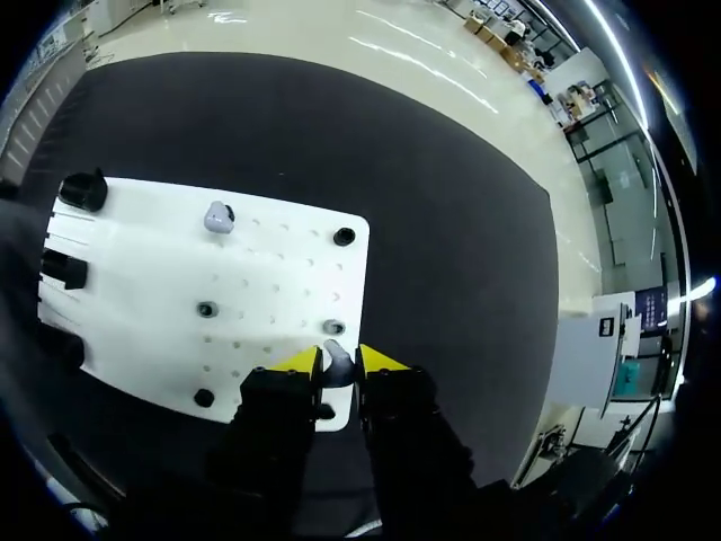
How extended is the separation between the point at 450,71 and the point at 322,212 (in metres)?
0.310

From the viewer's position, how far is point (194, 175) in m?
0.139

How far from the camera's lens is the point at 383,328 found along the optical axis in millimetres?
167

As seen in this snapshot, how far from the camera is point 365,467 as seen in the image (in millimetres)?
144

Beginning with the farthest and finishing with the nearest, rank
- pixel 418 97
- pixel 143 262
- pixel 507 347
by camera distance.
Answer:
pixel 418 97 > pixel 507 347 > pixel 143 262

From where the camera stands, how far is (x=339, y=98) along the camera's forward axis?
0.622 feet

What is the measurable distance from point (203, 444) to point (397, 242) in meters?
0.217

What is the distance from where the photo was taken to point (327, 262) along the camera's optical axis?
6.19 inches

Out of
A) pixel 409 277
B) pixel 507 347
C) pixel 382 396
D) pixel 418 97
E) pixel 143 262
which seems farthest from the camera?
pixel 418 97

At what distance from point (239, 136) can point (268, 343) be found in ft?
0.503

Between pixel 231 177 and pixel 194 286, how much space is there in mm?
80

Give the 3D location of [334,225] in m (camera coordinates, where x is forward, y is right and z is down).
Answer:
(0.162, -0.009, -0.026)

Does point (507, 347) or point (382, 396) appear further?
point (507, 347)

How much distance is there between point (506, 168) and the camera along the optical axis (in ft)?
0.862

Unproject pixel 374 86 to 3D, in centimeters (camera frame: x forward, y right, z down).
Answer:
(20.8, 3.0, -19.5)

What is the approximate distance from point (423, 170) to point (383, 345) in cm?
15.8

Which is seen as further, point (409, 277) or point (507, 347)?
point (507, 347)

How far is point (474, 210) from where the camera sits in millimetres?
219

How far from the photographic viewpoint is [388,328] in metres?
0.168

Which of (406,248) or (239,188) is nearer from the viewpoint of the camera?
(239,188)

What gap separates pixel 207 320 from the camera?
127mm

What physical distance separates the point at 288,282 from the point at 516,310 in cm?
24.8

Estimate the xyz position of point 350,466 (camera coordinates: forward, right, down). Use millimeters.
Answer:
(141, 3, 164)
